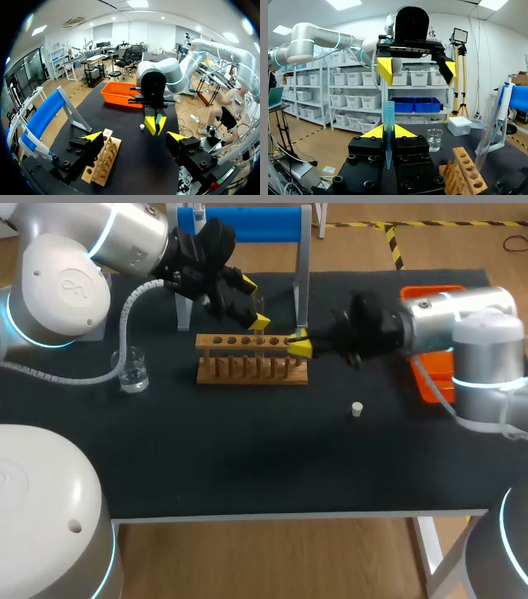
Relative to the camera, is the point at column 322, row 38 nearer than the point at column 357, row 133? Write 1 for yes and 0 for no. Answer: 1
nearer the camera? the point at column 459, row 4 or the point at column 359, row 17 Answer: The point at column 459, row 4 is nearer the lens.
Based on this photo, what's the distance between the point at column 339, row 19 and the point at column 359, row 17, in m? Answer: Approximately 0.55 metres.
What's the range from the camera to the point at column 339, row 19, in m? Answer: Maybe 2.14 metres.
What's nearer the camera in this picture, the point at column 472, row 43 or the point at column 434, row 104? Answer: The point at column 434, row 104 is in front.
